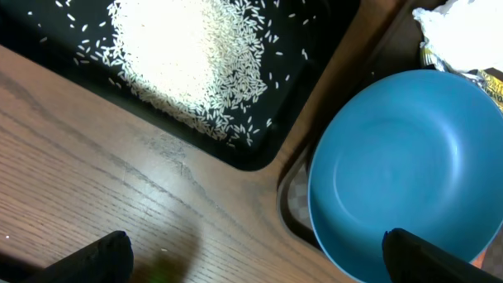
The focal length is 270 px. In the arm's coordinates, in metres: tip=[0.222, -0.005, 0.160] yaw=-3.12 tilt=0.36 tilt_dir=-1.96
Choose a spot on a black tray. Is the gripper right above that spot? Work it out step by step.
Black tray: at (16, 31)
Going straight down, the gripper lands at: (230, 169)
Gap right in the picture ≈ -0.175 m
Gap up in the picture ≈ 0.113 m
Picture right, in the arm's axes = (cos(yaw), sin(yaw)) = (cos(-3.12), sin(-3.12)) = (-1.000, -0.022)
Picture up, in the arm's axes = (-sin(yaw), cos(yaw)) = (0.022, -1.000)
Move = gap right × picture right + gap up × picture up = -0.175 × (-1.000, -0.022) + 0.113 × (0.022, -1.000) = (0.177, -0.109) m
Goal = tip + move = (0.222, -0.005) + (0.177, -0.109) = (0.399, -0.114) m
Distance to move = √(0.177² + (-0.109)²) = 0.208 m
Lined up (within 0.02 m)? 0.208 ≥ 0.02, so no
